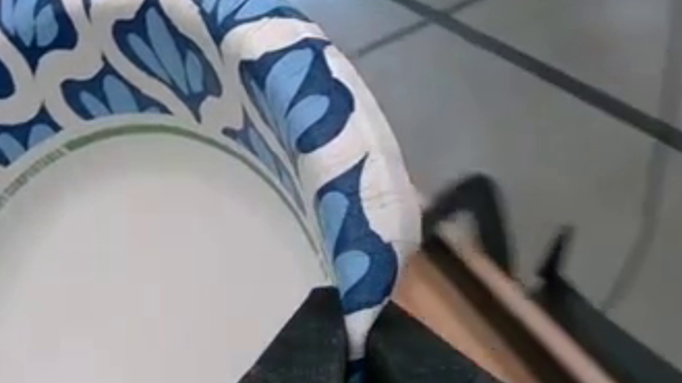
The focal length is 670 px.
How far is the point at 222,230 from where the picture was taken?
0.146m

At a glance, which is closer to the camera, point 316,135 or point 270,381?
point 270,381

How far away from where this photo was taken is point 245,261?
0.143m

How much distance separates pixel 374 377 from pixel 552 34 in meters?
2.745

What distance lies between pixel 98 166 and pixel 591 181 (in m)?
1.931

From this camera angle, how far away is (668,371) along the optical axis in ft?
2.881

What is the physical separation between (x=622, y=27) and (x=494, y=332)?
2273mm

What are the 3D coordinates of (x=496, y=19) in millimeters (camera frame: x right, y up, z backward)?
(637, 714, -2864)

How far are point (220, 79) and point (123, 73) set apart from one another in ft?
0.089

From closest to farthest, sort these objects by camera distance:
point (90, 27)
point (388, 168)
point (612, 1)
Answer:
1. point (388, 168)
2. point (90, 27)
3. point (612, 1)

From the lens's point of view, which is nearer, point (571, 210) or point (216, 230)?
point (216, 230)

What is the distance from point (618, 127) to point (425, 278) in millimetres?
1663

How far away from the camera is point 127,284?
153mm

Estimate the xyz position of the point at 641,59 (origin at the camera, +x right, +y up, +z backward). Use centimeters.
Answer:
(99.6, 44.3, -233.5)

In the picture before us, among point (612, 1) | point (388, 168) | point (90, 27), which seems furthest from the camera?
point (612, 1)

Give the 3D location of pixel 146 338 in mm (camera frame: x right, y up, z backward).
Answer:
(-44, -33, -149)

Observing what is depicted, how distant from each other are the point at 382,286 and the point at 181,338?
0.066m

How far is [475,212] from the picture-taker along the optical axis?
25.93 inches

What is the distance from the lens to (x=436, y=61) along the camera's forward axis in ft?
8.991

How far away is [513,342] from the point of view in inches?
21.16

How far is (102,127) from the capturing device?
6.19 inches

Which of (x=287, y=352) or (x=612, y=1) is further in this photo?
(x=612, y=1)

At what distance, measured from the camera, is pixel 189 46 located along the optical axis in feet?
0.451
